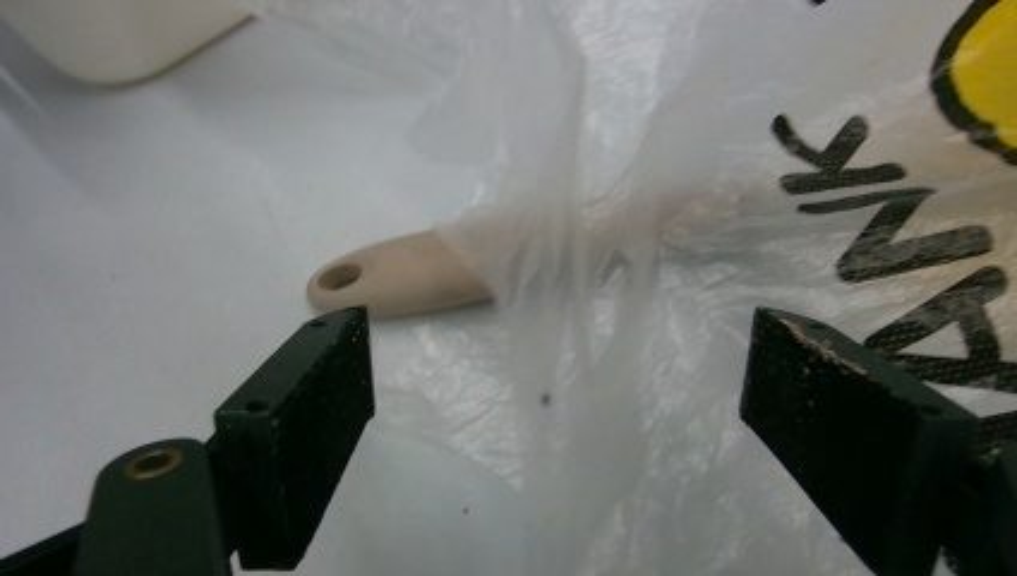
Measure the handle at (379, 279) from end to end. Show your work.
Actual size ≈ 4.6 cm
Edge pixels: (307, 293), (467, 264)
Size in the image = √((467 − 307)² + (293 − 264)²) = 163 px
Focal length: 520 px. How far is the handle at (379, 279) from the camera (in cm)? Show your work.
Depth = focal length × actual size / size in the image = 520 × 4.6 / 163 = 14.7 cm
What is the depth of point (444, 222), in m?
0.167
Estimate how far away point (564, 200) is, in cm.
16.5
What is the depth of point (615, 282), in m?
0.149
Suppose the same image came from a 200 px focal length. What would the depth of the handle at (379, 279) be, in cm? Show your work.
Depth = focal length × actual size / size in the image = 200 × 4.6 / 163 = 5.6 cm
